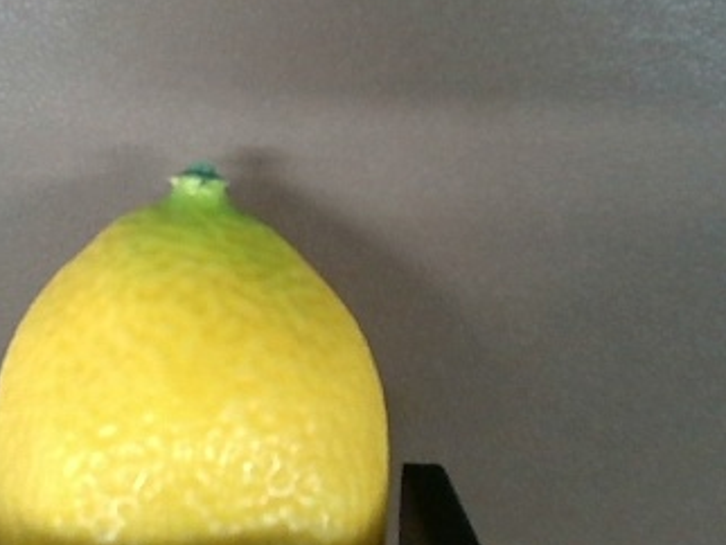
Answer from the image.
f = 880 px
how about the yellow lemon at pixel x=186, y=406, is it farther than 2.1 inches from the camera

Yes.

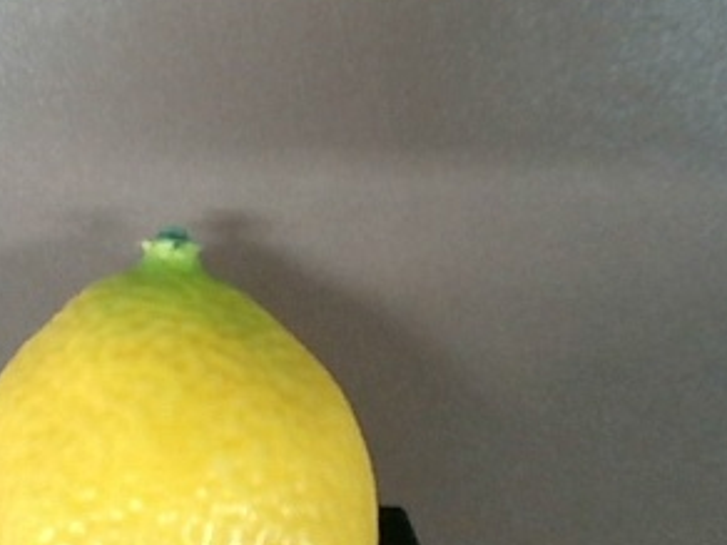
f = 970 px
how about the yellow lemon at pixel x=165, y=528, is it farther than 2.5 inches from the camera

Yes.

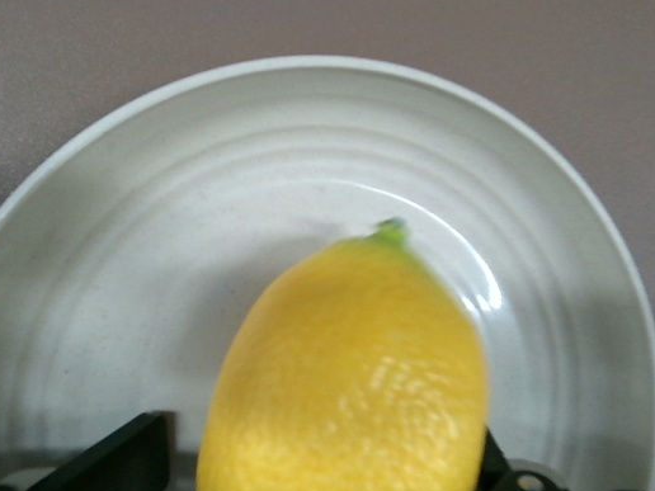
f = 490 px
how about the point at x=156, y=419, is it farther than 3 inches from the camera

Yes.

